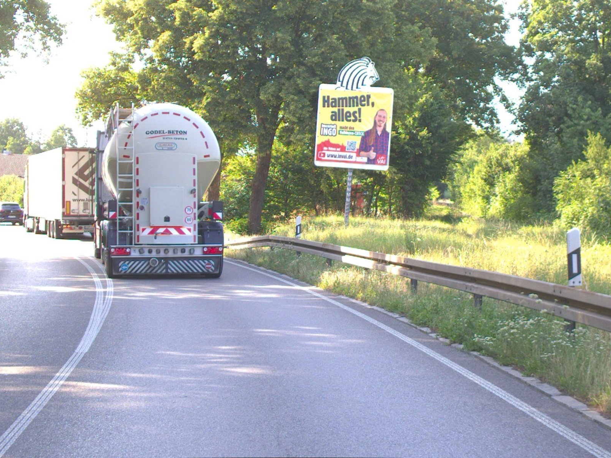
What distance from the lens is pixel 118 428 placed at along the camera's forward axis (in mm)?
9042

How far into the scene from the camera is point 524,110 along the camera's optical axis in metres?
77.4

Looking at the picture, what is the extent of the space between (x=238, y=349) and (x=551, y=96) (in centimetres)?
5843

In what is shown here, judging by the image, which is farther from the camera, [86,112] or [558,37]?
[558,37]

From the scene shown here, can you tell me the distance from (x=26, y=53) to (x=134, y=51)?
10.4 metres

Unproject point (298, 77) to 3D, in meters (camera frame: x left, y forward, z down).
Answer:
(0.24, 45.41, -5.22)

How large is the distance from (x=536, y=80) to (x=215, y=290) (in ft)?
174

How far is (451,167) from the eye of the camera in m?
64.9

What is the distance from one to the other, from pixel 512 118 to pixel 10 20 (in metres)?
43.1

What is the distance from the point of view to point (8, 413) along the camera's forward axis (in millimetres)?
9670

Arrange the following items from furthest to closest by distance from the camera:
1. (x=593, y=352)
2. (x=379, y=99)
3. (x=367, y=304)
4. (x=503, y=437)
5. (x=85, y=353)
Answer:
(x=379, y=99) → (x=367, y=304) → (x=85, y=353) → (x=593, y=352) → (x=503, y=437)

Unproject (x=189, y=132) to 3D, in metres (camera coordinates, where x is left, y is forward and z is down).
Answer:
(2.48, 27.93, -2.05)

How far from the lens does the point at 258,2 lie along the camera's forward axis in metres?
45.1

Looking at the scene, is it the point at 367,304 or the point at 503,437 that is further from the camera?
the point at 367,304

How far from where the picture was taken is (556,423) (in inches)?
372

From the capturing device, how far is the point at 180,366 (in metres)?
12.6

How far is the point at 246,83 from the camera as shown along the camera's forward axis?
1831 inches

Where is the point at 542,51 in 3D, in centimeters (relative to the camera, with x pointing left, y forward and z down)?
(-1356, 7520, -1011)

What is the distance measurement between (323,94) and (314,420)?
36.7 meters

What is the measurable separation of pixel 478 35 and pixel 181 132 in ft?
158

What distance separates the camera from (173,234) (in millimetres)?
27445

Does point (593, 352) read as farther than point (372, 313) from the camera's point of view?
No

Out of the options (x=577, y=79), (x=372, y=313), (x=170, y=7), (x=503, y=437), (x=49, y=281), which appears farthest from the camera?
(x=577, y=79)
